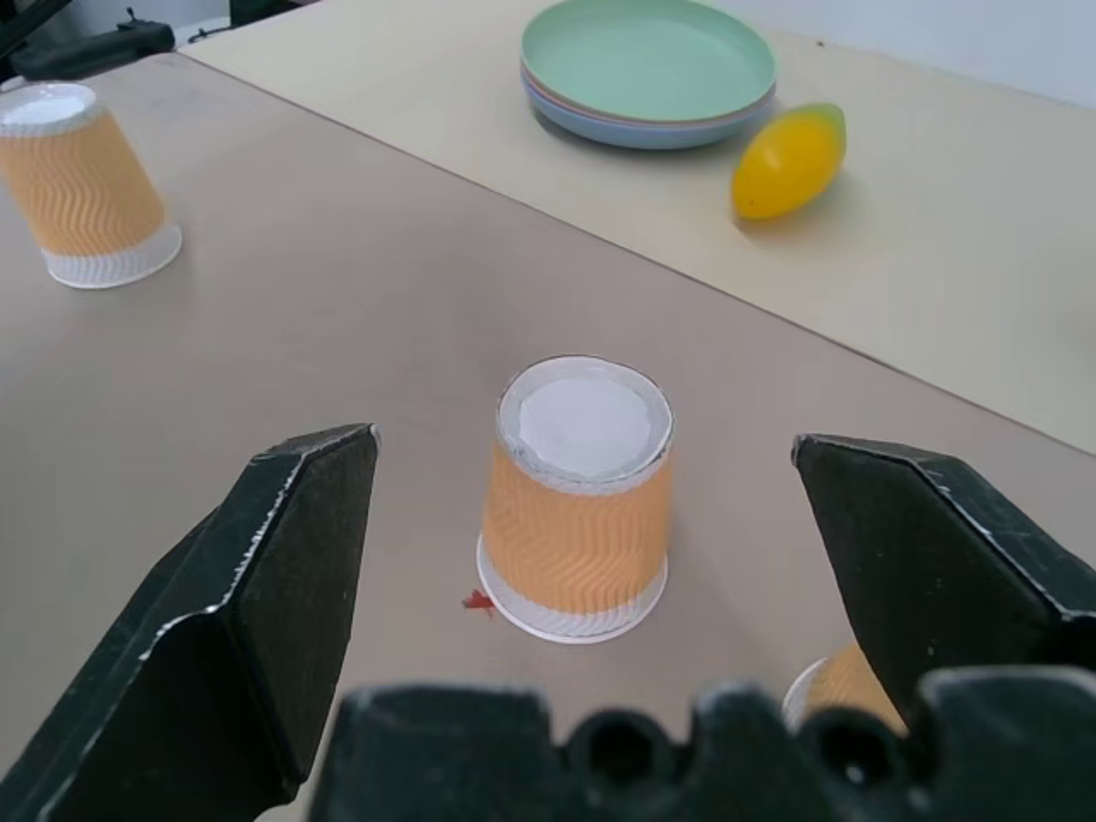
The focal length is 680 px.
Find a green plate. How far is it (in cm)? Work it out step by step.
Position in the image: (672, 60)
Edges: (523, 60), (774, 60)
Apparent size = 774 − 523 = 251 px
Physical size ≈ 19.3 cm
Distance from the camera = focal length × physical size / apparent size = 680 × 19.3 / 251 = 52.3 cm
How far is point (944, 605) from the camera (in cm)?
7.0
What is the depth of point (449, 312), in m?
0.368
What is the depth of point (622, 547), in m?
0.210
